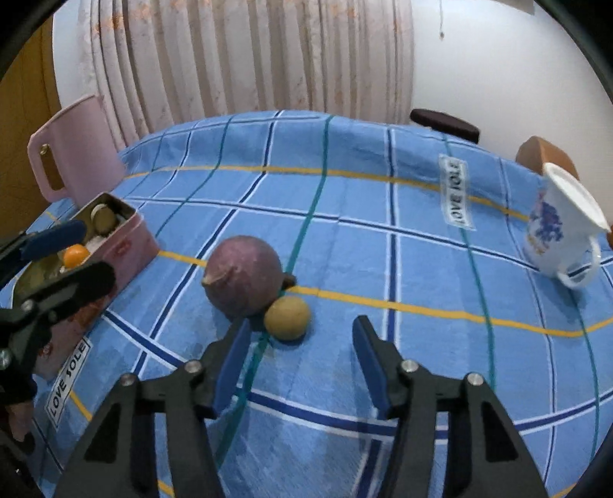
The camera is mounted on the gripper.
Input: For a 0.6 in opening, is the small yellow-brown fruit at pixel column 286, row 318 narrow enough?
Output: No
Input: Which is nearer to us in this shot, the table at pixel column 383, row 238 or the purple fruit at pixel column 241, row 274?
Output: purple fruit
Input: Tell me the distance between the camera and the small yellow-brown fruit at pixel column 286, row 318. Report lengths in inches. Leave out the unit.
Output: 5.0
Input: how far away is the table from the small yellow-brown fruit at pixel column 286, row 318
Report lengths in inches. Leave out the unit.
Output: 4.4
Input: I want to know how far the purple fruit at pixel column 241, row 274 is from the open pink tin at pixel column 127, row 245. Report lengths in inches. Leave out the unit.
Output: 5.1
